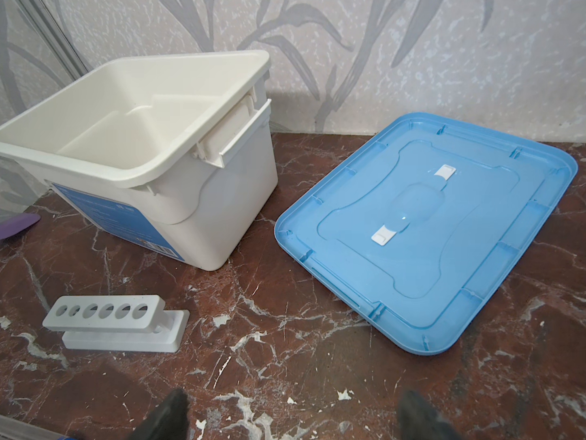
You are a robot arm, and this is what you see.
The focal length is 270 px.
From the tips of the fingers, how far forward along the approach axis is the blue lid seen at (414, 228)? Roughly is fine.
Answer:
around 0.25m
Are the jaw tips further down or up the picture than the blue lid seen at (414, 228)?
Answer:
down
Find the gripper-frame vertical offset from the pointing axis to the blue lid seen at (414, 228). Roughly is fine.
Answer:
0.05m down
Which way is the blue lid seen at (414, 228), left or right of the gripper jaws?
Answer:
right
